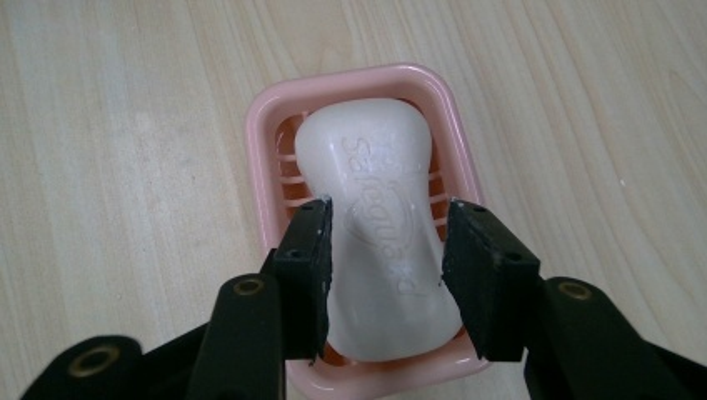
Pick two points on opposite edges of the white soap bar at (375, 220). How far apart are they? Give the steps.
Real size ~ 9.1 cm
Opposite edges: (355, 100), (398, 358)
Size in the image = sqrt((398 - 355)**2 + (358 - 100)**2) = 262 px
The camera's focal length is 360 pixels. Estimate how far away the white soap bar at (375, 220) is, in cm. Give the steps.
Distance = focal length * real size / size in the image = 360 * 9.1 / 262 = 12.5 cm
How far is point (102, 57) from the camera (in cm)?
17.4
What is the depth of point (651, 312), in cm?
16.9
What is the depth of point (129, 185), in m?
0.164
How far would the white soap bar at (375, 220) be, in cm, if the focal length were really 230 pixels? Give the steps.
Distance = focal length * real size / size in the image = 230 * 9.1 / 262 = 8.0 cm
